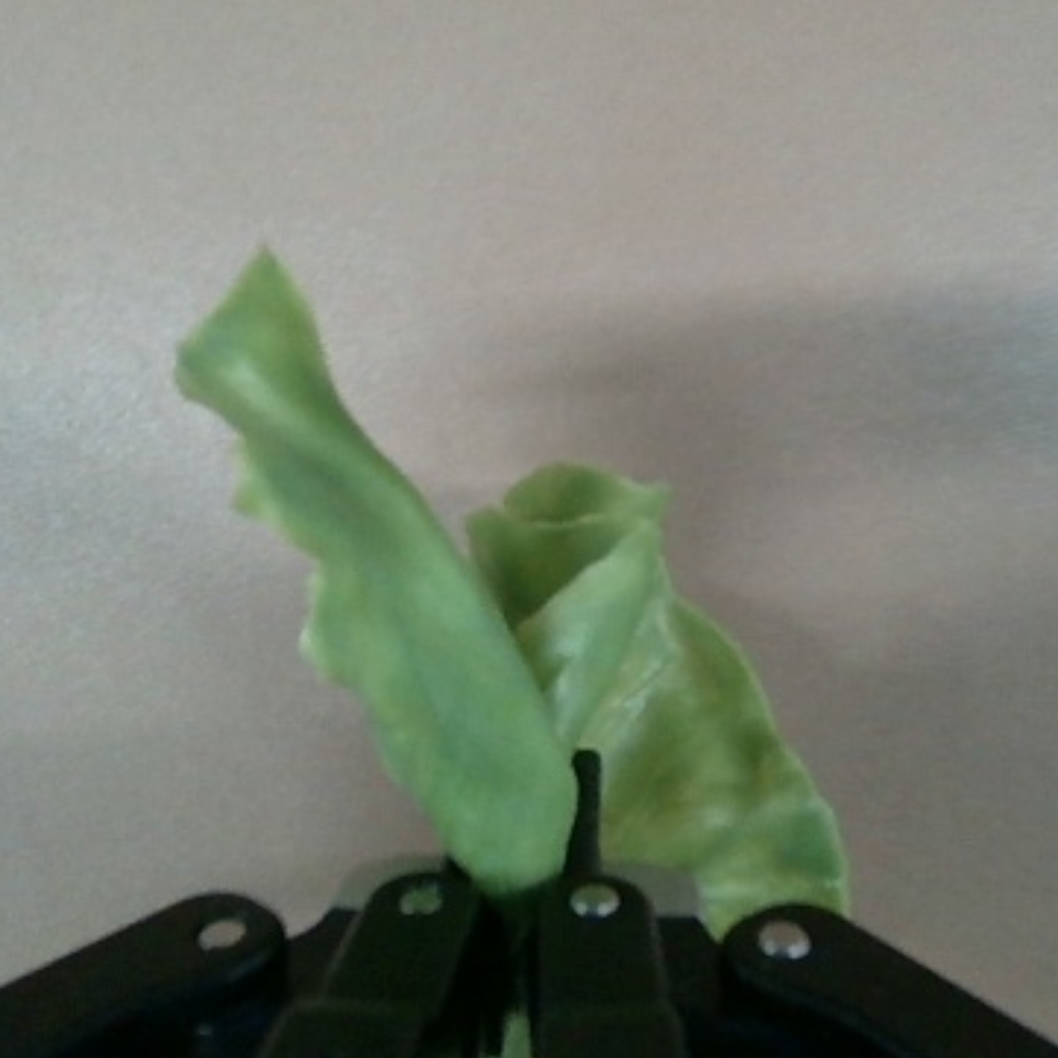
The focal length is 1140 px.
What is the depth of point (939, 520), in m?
0.20
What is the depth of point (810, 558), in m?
0.20
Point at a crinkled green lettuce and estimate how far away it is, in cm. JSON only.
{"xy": [529, 655], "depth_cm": 13.3}
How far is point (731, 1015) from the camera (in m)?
0.11
